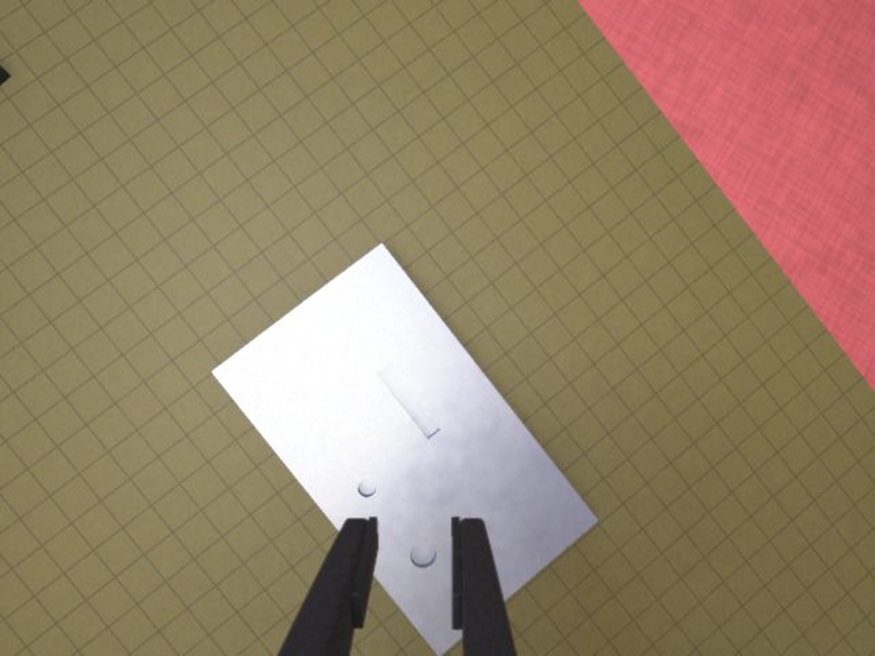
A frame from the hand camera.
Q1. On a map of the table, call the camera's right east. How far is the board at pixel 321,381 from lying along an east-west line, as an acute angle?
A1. About 52 deg.

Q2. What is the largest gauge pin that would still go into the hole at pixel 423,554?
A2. About 11 millimeters.

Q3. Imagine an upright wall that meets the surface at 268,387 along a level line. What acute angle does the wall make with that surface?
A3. About 90 deg.

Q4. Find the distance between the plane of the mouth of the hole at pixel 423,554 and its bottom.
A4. About 4 millimeters.

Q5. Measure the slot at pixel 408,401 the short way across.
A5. About 6 millimeters.

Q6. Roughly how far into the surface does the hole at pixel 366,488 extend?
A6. About 4 millimeters.

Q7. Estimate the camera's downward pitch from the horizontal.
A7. About 85 deg.

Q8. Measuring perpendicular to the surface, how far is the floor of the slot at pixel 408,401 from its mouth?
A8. About 4 millimeters.

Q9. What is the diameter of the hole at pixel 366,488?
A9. About 8 millimeters.

